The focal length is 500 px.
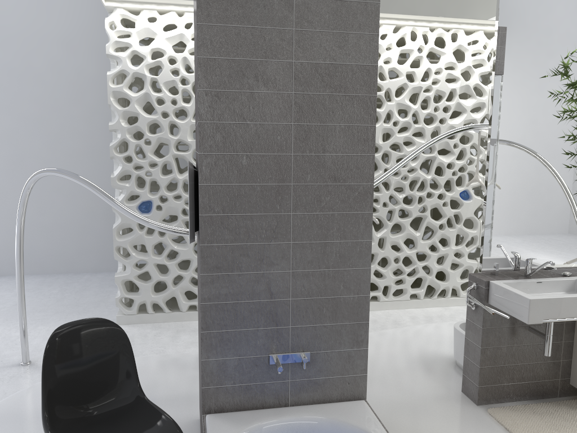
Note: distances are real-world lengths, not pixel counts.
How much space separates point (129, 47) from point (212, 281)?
3430mm

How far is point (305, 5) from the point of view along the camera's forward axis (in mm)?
2143

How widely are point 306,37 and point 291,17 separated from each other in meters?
0.10

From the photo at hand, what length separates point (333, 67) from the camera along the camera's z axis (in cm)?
221

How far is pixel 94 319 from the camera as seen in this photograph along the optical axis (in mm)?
2427

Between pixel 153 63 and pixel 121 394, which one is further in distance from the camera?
pixel 153 63

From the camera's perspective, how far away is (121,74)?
4.99 metres

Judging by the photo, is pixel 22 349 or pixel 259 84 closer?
pixel 259 84

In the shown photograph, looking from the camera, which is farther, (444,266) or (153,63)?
(444,266)

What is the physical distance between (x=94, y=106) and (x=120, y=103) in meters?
2.22

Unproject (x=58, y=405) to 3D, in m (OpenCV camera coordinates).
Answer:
(-1.04, 0.85, 2.27)

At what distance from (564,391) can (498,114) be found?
6.39 ft

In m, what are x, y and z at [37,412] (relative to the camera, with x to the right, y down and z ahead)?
(-1.58, 1.24, 3.15)

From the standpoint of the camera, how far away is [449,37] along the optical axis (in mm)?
5386

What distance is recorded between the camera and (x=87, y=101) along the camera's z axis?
22.5 feet

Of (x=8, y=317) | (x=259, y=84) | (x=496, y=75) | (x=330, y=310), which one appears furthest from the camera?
(x=8, y=317)

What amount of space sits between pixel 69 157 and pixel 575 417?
6.49 metres

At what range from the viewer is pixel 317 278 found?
7.63ft

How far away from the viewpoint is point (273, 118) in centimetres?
218

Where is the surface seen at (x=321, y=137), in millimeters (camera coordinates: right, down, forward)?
(148, -352, 2238)

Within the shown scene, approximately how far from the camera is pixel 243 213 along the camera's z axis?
2216 mm

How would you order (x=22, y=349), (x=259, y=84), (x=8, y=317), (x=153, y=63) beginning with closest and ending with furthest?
1. (x=259, y=84)
2. (x=22, y=349)
3. (x=153, y=63)
4. (x=8, y=317)

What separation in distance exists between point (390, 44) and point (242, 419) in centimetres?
429
